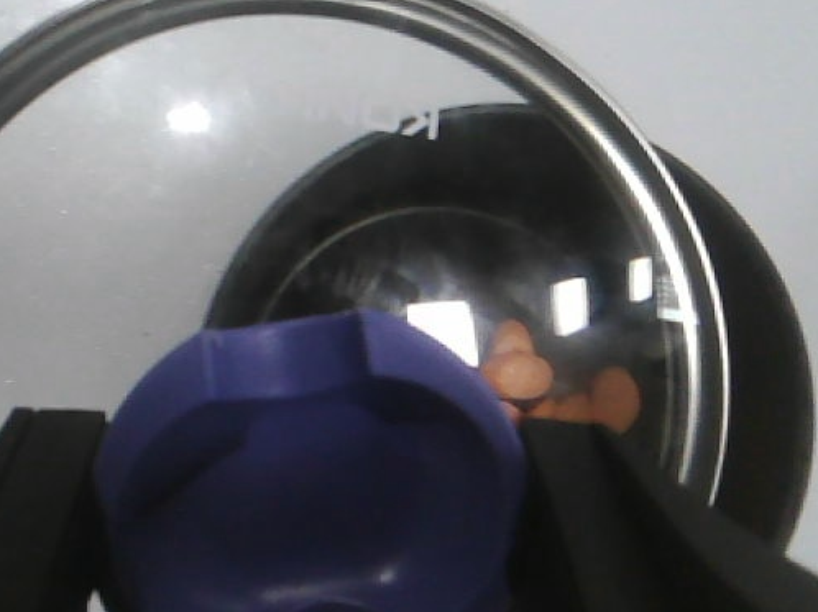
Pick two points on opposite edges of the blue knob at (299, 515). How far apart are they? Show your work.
True span ≈ 5.0 cm
Endpoints: (109, 541), (523, 486)
Span in pixels = √((523 − 109)² + (541 − 486)²) = 418 px
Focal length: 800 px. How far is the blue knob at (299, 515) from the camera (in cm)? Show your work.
Depth = focal length × true span / span in pixels = 800 × 5.0 / 418 = 9.6 cm
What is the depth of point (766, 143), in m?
0.322
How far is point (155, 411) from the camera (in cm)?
9.3
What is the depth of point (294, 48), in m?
0.318
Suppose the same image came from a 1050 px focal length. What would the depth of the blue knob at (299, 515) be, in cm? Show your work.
Depth = focal length × true span / span in pixels = 1050 × 5.0 / 418 = 12.6 cm
